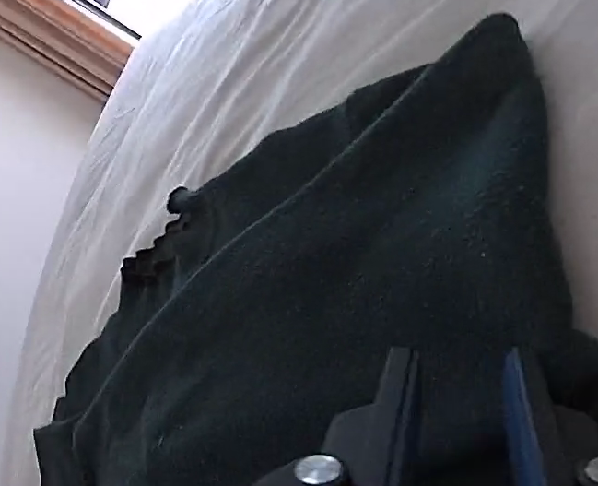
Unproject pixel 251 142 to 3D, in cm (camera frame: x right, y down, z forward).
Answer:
(-3.2, -6.3, 36.0)

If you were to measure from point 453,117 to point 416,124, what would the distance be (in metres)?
0.02

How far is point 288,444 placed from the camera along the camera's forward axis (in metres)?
0.19

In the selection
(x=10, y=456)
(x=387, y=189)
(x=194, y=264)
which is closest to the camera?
(x=387, y=189)

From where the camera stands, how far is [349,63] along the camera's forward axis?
0.30 metres

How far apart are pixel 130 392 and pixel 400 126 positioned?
219 millimetres

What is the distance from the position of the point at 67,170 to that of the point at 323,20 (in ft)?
6.61

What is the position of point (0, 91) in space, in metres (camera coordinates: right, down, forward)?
(-1.264, -0.574, 2.053)

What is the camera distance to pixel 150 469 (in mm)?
256

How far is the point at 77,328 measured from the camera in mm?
557

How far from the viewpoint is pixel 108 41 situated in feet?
7.41

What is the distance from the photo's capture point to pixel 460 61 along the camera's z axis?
7.98 inches

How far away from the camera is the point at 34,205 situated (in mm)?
1931

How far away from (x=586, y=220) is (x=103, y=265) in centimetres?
51.5

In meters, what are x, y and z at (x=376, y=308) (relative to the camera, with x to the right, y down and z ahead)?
(0.025, 0.021, 0.182)

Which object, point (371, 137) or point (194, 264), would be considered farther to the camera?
point (194, 264)

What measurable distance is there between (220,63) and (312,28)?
0.19m

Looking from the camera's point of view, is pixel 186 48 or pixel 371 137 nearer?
pixel 371 137

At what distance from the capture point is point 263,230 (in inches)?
10.05

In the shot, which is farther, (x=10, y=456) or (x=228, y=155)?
(x=10, y=456)

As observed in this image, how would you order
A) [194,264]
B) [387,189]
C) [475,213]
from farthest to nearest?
[194,264] → [387,189] → [475,213]

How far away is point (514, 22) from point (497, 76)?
1.07 inches

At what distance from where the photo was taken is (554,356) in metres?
0.12
